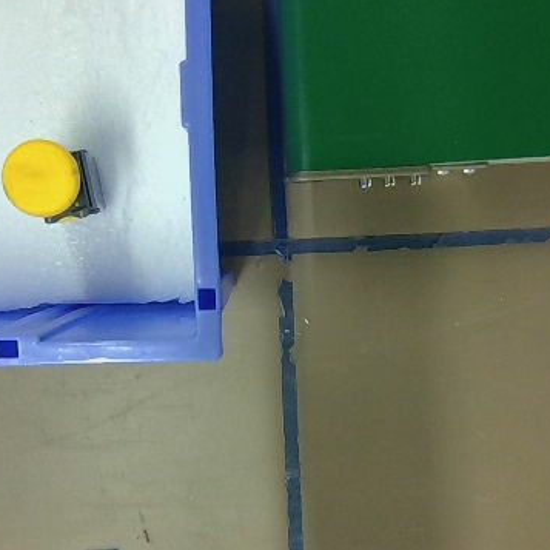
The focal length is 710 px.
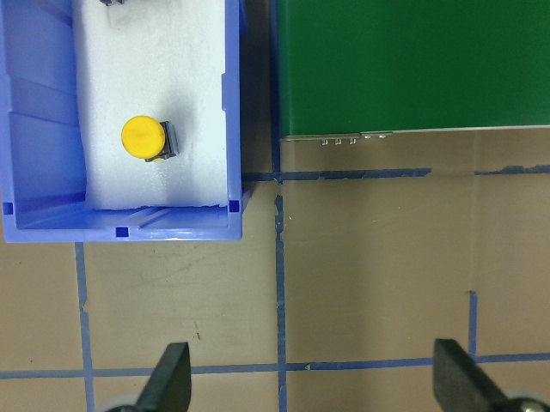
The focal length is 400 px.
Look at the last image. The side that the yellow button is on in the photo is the left.
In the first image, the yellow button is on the left.
